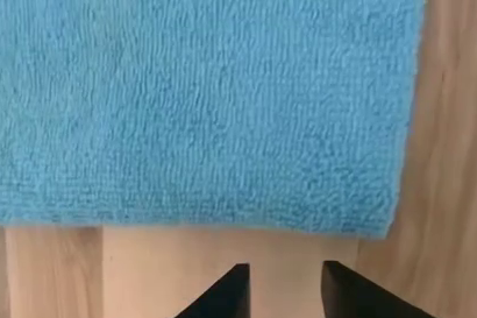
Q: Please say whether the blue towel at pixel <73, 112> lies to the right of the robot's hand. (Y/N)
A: N
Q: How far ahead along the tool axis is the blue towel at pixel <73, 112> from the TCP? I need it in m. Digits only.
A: 0.017
